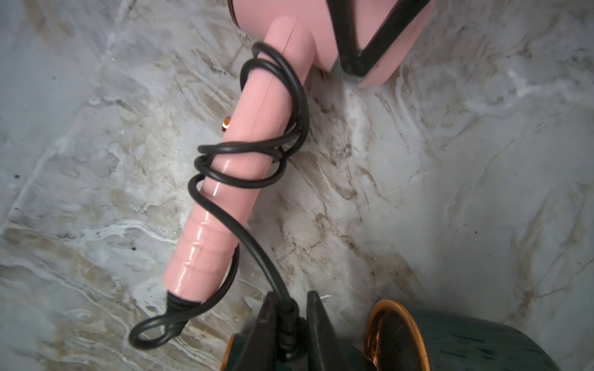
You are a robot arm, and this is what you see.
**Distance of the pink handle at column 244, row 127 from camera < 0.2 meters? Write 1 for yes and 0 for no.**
1

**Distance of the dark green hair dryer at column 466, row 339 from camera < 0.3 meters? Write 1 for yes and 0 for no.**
1

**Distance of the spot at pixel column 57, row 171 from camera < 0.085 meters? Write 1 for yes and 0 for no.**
0

